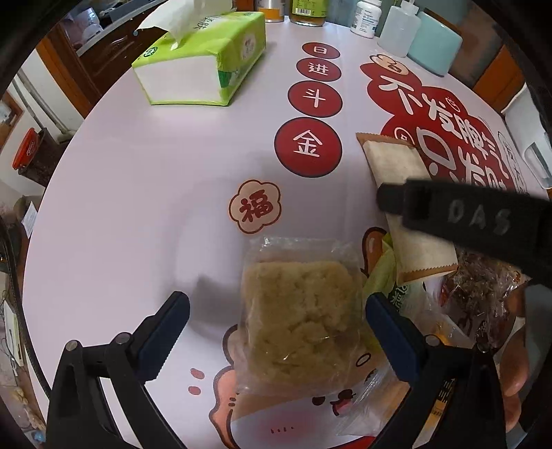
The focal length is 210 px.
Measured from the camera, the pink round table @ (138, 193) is 14.4 cm away.
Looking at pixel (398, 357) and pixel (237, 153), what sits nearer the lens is pixel (398, 357).
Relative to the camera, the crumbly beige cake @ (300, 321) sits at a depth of 9.6 cm.
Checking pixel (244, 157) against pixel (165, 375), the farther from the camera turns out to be pixel (244, 157).
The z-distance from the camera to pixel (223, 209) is 14.2 cm.
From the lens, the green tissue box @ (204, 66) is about 12.3 cm away.
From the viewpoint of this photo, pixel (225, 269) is 13.1 cm away.
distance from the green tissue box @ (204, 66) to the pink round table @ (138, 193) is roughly 11.7 cm
